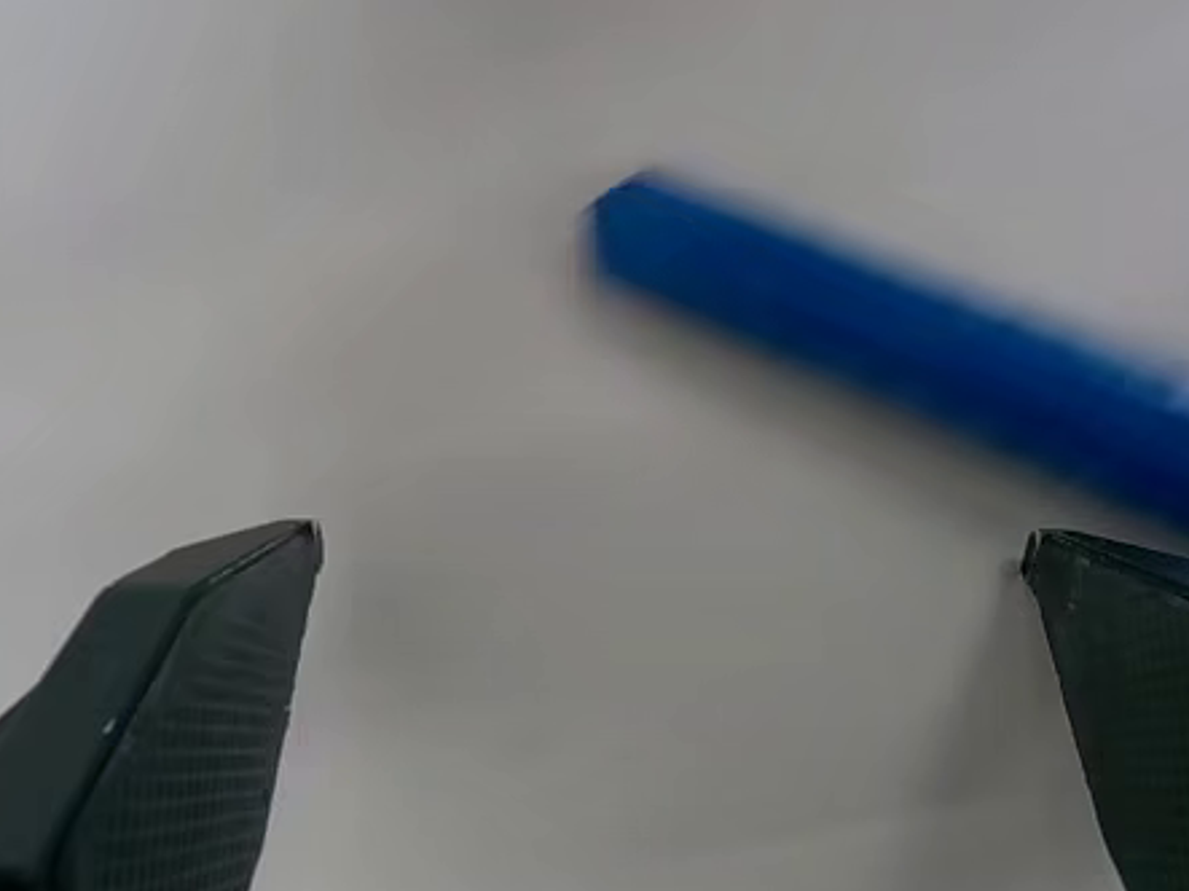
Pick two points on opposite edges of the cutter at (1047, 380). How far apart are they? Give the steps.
Real size ≈ 1.3 cm
Endpoints: (1017, 455), (1068, 331)
Apparent size = √((1068 - 1017)² + (455 - 331)²) = 134 px
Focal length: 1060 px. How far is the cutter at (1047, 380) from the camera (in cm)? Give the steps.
Distance = focal length · real size / apparent size = 1060 · 1.3 / 134 = 10.3 cm
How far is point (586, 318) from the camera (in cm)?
11.2
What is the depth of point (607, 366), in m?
0.11
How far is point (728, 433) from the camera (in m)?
0.11
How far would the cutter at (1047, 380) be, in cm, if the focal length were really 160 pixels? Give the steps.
Distance = focal length · real size / apparent size = 160 · 1.3 / 134 = 1.6 cm
